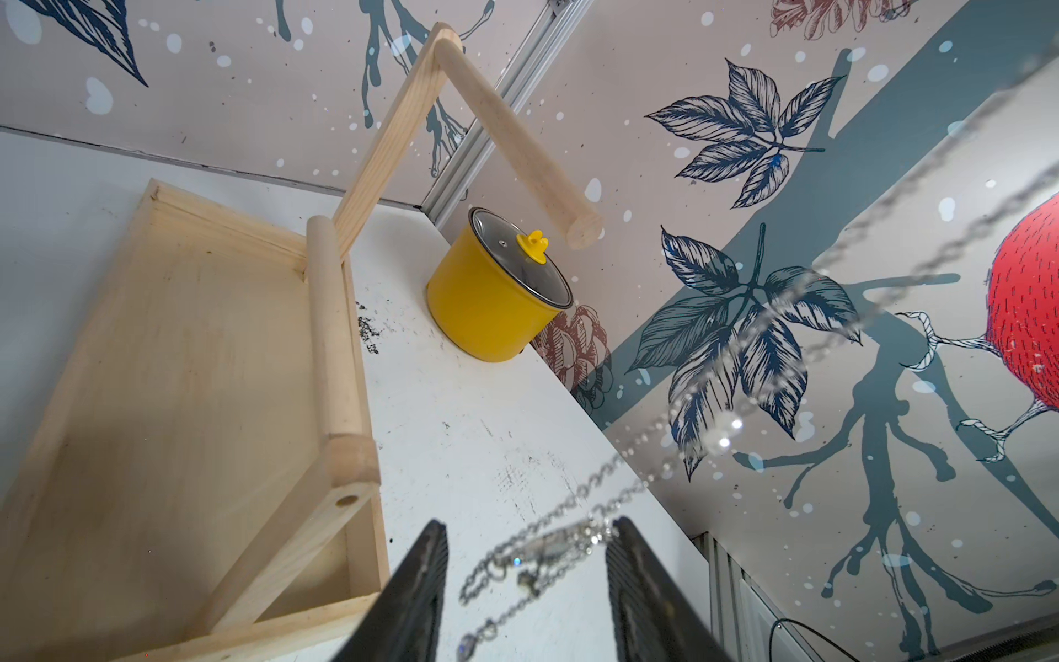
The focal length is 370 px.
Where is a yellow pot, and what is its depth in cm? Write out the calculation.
Position in the image: (498, 291)
Endpoints: (466, 351), (536, 231)
Size in the image = sqrt((536 - 466)**2 + (351 - 231)**2) = 139 px
Real size ~ 16.8 cm
Distance from the camera = focal length * real size / size in the image = 370 * 16.8 / 139 = 44.7 cm
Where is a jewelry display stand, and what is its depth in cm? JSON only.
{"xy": [193, 539], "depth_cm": 19.6}
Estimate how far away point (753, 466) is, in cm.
56.0
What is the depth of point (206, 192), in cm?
36.0
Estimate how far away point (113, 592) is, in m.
0.167
